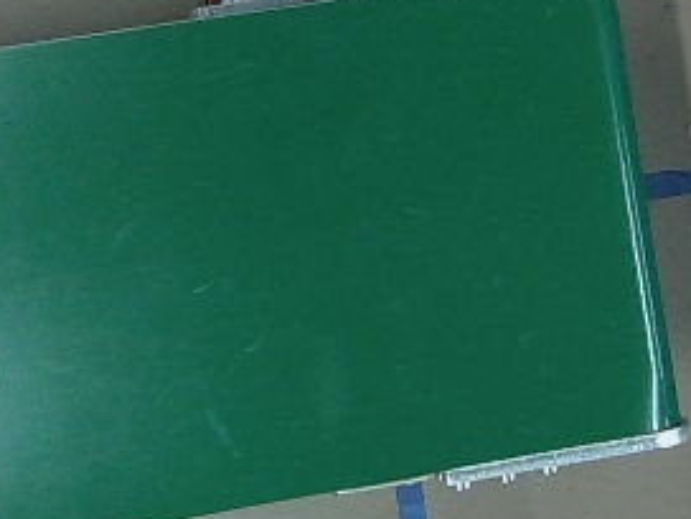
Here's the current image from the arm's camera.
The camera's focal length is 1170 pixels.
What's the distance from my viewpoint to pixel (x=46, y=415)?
37.2 cm
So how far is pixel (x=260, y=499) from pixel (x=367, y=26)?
14.9 cm
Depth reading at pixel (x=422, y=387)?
36.8 cm
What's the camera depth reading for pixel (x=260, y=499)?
36.9 cm
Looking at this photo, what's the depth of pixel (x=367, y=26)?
36.2 cm
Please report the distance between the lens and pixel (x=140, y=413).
37.1 cm
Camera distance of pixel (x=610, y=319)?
36.6 cm
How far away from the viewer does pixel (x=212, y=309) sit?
36.9 cm
